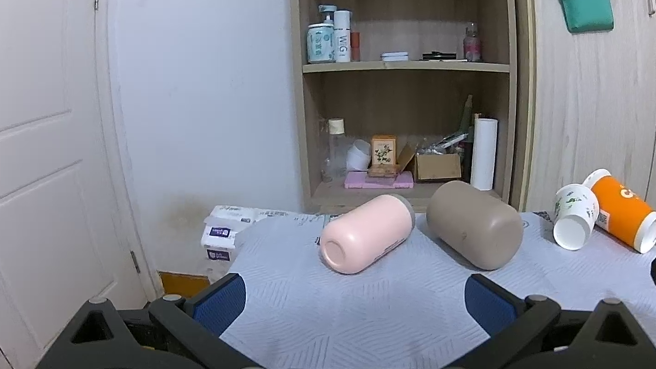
How wide must the gripper open to fit around the pink cup near 365,233? Round it.
6 centimetres
Which object lies further away from the lens, the pale patterned cloth near 347,318 or the taupe cup near 476,224?
the taupe cup
The pink cup near 365,233 is how far from the camera? Round it.
35 centimetres
